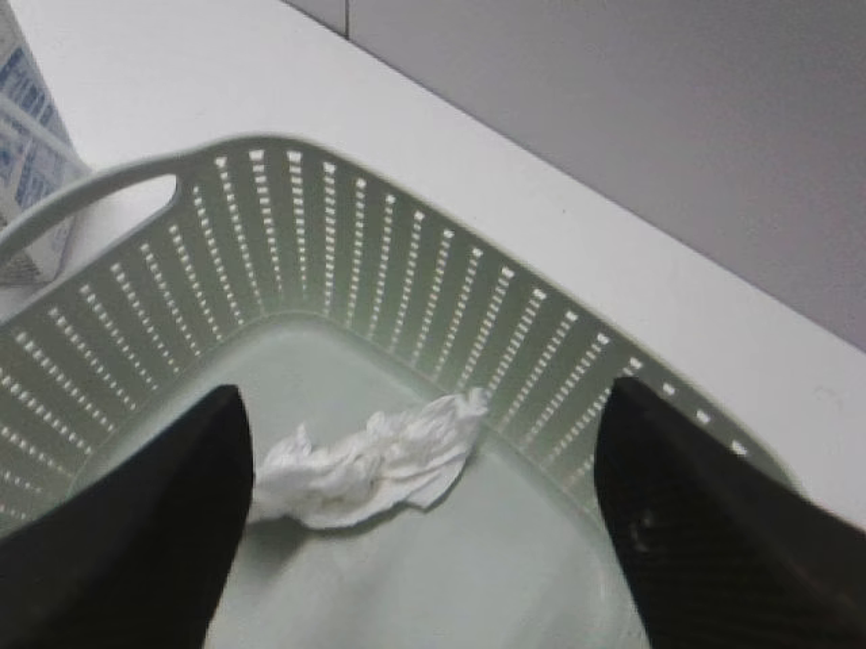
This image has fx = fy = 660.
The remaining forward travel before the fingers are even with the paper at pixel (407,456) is 3.4 in.
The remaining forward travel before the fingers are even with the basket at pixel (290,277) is 5.4 in.
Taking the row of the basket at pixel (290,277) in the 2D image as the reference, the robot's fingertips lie below it.
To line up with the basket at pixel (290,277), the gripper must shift left.
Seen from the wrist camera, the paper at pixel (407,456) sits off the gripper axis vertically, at 2.8 in down.
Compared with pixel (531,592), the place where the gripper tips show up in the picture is higher.
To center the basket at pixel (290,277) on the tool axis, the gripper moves 2.0 in left and 0.9 in down.
